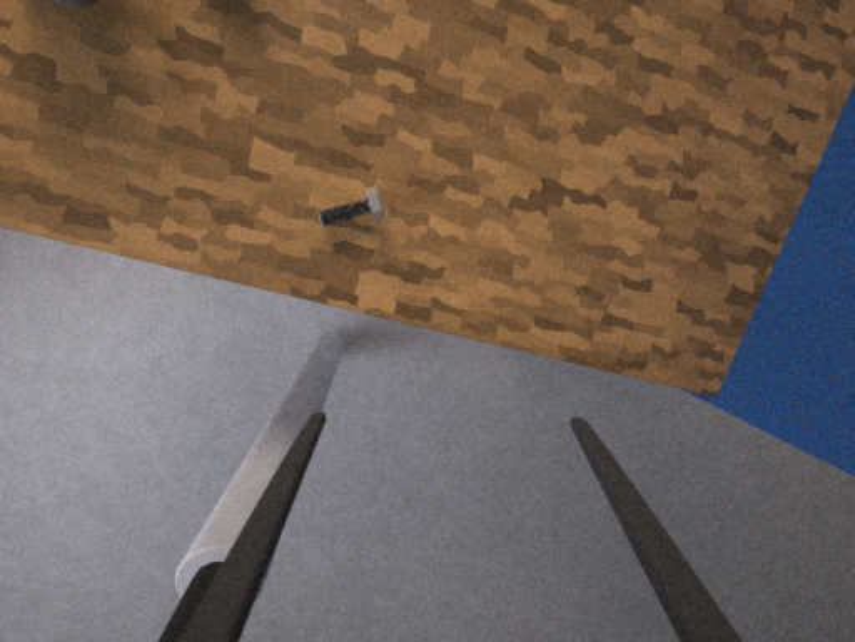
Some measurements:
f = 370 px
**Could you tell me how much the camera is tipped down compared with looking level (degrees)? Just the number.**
76

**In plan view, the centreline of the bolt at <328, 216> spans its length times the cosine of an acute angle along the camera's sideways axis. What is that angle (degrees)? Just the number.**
16

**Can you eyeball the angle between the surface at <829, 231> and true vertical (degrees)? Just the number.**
0

